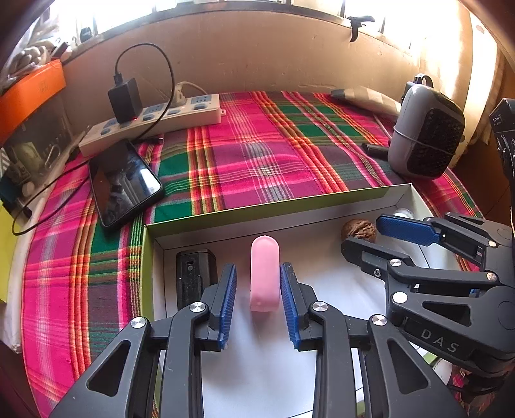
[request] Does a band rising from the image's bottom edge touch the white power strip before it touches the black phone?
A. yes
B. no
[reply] B
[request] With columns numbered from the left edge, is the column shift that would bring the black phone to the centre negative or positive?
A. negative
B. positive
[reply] B
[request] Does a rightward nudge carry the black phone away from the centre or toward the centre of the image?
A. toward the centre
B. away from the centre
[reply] A
